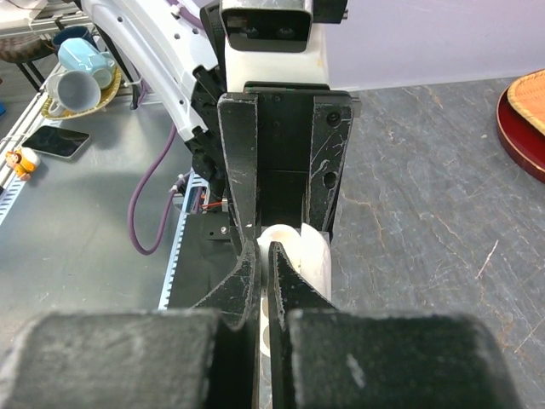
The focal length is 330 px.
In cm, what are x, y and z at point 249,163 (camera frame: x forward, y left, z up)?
(18.5, 1.2, 2.3)

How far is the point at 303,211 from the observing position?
0.633 ft

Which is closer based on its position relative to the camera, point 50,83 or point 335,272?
point 335,272

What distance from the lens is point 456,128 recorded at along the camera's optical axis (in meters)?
0.572

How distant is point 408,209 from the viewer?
1.618ft

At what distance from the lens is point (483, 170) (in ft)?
1.687

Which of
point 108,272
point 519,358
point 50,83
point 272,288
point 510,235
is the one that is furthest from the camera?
point 50,83

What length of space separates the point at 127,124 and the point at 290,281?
27.91 inches

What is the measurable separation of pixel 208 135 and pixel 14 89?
9.050 feet

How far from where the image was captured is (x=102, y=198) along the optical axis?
23.31 inches

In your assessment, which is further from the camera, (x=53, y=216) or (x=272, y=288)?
(x=53, y=216)

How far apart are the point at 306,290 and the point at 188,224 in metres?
0.458

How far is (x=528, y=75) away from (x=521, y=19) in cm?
12.4

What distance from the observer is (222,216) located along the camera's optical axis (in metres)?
0.522

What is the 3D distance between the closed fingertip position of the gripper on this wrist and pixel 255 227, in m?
0.037

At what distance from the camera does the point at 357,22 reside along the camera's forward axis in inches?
24.77

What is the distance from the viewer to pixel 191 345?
3.2cm

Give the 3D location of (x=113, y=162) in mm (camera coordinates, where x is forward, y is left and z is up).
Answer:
(643, 305, 83)

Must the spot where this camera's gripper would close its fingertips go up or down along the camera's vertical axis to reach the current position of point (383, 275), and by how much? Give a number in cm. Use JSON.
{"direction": "down", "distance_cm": 7.3}

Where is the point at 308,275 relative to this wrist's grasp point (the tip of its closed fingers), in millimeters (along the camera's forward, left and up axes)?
(4, -19, -12)

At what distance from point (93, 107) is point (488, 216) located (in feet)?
2.485

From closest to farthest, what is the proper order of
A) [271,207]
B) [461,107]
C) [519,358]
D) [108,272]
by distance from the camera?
[271,207] < [519,358] < [108,272] < [461,107]

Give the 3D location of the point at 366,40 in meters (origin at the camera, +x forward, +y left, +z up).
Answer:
(0.657, -0.190, 0.327)

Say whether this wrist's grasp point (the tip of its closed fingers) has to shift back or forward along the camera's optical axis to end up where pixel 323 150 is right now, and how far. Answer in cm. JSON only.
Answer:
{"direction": "forward", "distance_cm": 3.1}

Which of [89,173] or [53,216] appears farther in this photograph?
[89,173]

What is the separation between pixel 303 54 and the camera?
18.2 cm

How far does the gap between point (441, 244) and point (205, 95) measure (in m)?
0.363
